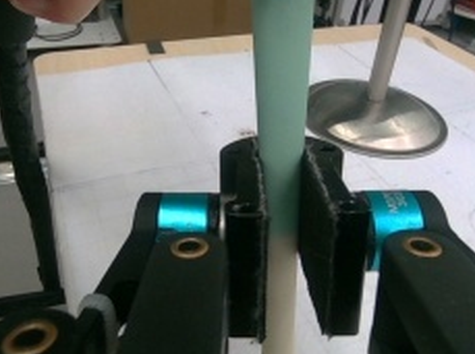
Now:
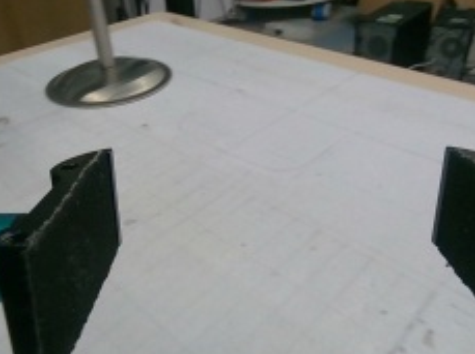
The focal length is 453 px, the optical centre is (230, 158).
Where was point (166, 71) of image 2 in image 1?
[442, 125]
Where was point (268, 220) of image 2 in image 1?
out of view
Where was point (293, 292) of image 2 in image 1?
out of view
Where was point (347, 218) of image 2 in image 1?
out of view
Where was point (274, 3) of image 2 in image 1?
out of view
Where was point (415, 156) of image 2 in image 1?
out of view
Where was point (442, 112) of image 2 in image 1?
out of view
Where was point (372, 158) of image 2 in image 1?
out of view
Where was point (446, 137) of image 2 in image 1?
out of view
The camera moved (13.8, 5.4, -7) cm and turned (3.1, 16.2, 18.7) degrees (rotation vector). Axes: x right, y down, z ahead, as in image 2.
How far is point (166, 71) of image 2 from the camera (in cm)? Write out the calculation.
Same point in image 1: (442, 125)
Lens distortion: small
Corrected for the turn = (442, 125) rotated by (-3.1, -16.2, -18.7) degrees = (287, 110)
Parallax in x = 287 - 166 = 121 px
Pixels from centre = 287 - 230 = 57 px
Depth = (focal length * move right - pixels from centre * move ahead) / parallax = (453 * 13.8 - 57 * (-7)) / 121 = (6251.4 - (-399)) / 121 = 6650.4 / 121 = 55.0 cm
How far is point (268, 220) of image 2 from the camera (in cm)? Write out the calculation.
Same point in image 1: out of view, so can't triangulate
Depth ≈ 31.3 cm
